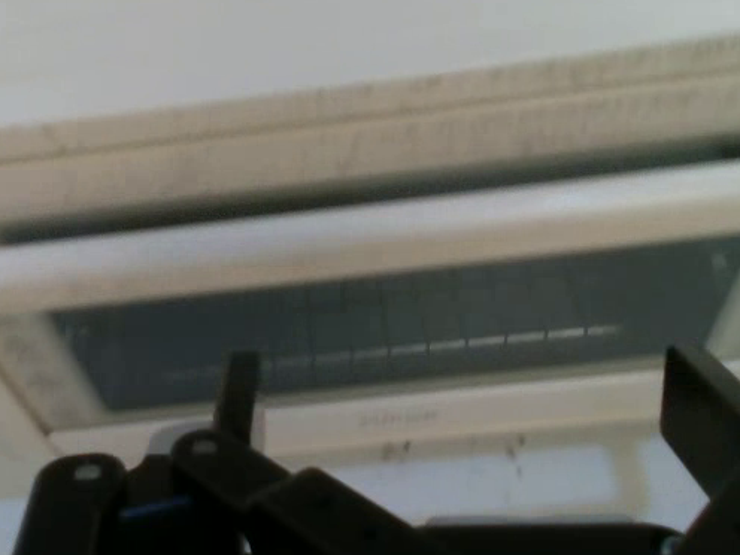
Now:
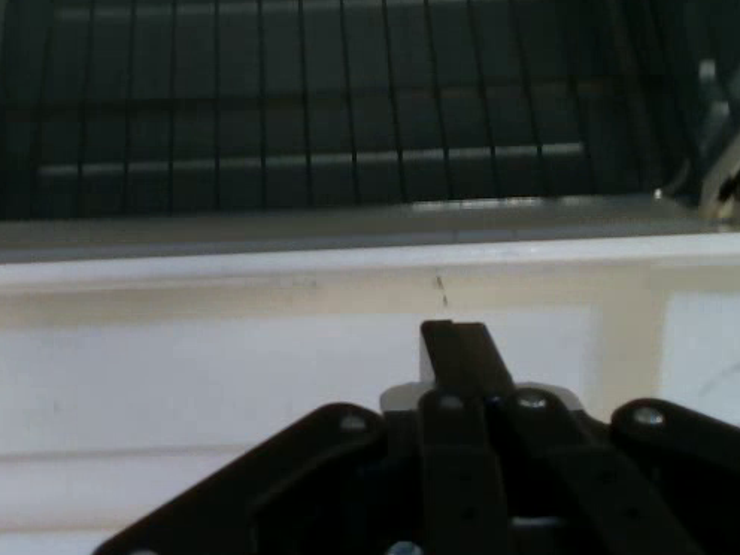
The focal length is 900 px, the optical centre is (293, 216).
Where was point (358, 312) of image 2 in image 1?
[447, 479]
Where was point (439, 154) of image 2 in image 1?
[503, 334]
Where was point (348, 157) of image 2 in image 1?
[425, 341]
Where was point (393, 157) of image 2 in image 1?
[464, 338]
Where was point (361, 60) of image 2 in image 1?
hidden
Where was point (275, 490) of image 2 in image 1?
on the gripper
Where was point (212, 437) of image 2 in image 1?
out of view
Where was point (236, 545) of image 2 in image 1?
on the gripper
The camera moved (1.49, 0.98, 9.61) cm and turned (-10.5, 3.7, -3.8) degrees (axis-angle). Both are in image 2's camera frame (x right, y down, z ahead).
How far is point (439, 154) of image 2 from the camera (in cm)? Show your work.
Match in image 1: (503, 334)
Lens distortion: small
Without the rotation = (503, 334) rotated by (10.5, -3.7, 3.8) degrees = (438, 179)
Parallax in y = 179 − 154 = 25 px
Pixels from centre = 179 − 216 = -37 px
Depth = (focal length × move down − pixels from centre × move ahead) / parallax = (900 × 0.98 − (-37) × 9.61) / 25 = (882 − (-355.57)) / 25 = 1237.57 / 25 = 49.5 cm
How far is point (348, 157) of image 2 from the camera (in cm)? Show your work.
Match in image 1: (425, 341)
Lens distortion: small
Without the rotation = (425, 341) rotated by (10.5, -3.7, 3.8) degrees = (362, 181)
Parallax in y = 181 − 157 = 24 px
Pixels from centre = 181 − 216 = -35 px
Depth = (focal length × move down − pixels from centre × move ahead) / parallax = (900 × 0.98 − (-35) × 9.61) / 24 = (882 − (-336.35)) / 24 = 1218.35 / 24 = 50.8 cm
